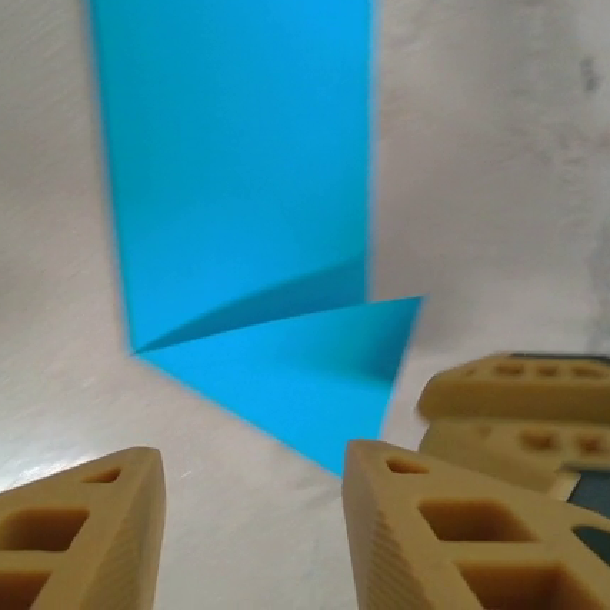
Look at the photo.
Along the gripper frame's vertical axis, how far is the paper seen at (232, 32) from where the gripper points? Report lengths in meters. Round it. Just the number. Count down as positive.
-0.06
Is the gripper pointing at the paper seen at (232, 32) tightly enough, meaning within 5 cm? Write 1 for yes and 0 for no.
0
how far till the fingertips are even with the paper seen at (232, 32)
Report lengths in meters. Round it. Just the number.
0.09
